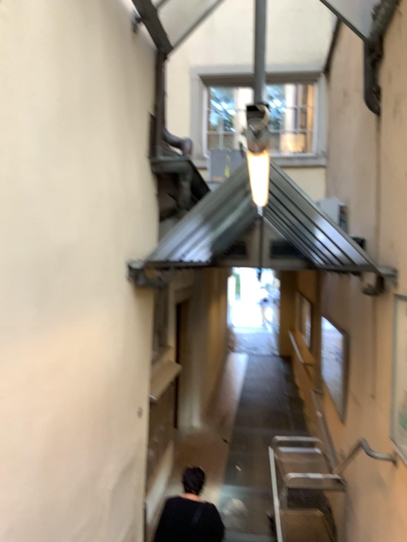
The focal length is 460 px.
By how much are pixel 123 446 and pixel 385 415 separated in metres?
1.84

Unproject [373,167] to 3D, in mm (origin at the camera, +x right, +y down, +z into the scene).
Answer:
(1298, -787, 3510)

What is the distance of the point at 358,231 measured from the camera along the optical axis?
392 cm

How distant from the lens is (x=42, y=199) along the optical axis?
2.02 meters

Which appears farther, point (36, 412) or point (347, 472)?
point (347, 472)

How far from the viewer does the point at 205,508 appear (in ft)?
11.2

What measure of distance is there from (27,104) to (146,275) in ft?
6.04

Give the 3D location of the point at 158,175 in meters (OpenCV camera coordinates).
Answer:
(-0.38, -0.78, 3.77)

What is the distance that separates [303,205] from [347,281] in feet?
3.87

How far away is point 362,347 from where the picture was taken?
362cm

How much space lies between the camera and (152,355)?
4.60m

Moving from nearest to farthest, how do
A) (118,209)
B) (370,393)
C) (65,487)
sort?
(65,487) → (118,209) → (370,393)

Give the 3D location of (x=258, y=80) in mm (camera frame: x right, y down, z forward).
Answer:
(145, -507, 1222)

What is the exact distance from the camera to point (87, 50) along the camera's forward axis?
2.43 meters

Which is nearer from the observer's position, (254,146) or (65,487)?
(254,146)

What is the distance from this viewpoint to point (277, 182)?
344cm

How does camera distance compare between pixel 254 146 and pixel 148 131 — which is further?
pixel 148 131

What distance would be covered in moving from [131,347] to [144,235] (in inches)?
34.3

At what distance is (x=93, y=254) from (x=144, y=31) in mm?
1774

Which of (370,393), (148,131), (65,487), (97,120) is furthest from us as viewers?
(148,131)

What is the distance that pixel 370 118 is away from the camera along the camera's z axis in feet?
11.7

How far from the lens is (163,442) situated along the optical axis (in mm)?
4965

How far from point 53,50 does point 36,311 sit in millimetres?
1177
